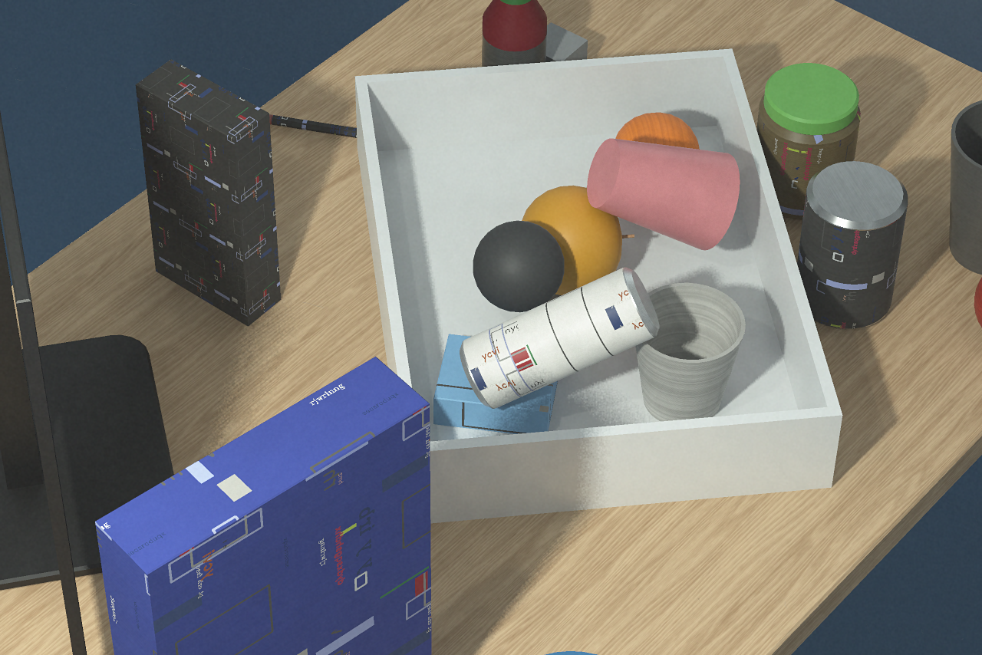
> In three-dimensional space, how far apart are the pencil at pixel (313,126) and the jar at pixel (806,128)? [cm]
Approx. 40 cm.
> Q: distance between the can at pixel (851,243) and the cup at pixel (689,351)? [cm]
Approx. 14 cm.
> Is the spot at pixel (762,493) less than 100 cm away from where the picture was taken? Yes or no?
No.
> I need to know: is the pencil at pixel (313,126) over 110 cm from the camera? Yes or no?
Yes.
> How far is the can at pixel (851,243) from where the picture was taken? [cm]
Approx. 193 cm.
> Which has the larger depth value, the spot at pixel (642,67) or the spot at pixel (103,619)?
The spot at pixel (642,67).
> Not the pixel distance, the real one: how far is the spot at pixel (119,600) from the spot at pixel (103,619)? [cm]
Approx. 30 cm.
